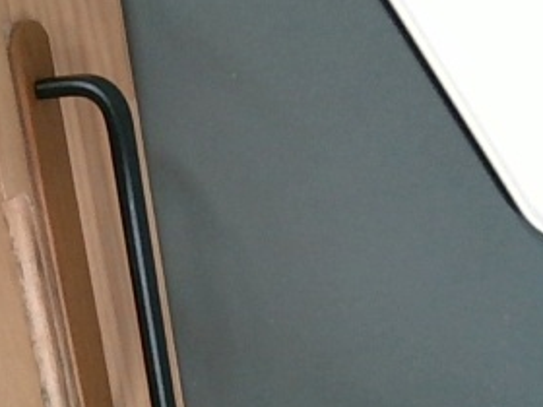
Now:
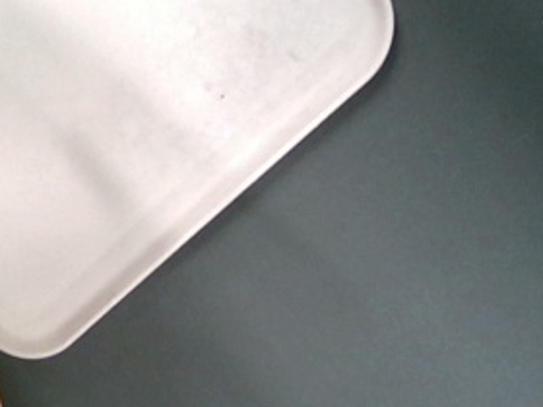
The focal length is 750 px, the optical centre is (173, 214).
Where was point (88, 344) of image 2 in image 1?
out of view
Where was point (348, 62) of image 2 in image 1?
out of view
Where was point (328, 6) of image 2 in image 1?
out of view
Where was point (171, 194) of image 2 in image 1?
out of view
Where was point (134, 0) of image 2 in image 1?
out of view
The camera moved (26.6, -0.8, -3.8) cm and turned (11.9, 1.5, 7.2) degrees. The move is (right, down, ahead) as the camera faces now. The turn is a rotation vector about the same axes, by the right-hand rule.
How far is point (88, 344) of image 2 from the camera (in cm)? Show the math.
Match in image 1: out of view, so can't triangulate
Depth by eye ≈ 40.3 cm
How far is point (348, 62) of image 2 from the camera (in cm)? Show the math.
Match in image 1: out of view, so can't triangulate
Depth by eye ≈ 35.8 cm
